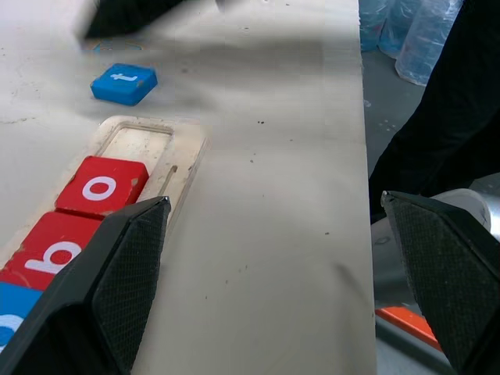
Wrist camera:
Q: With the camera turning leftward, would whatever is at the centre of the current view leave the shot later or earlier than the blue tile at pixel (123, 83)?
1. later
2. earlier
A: 2.
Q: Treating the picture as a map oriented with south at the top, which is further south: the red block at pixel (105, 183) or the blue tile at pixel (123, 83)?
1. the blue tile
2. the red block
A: 1.
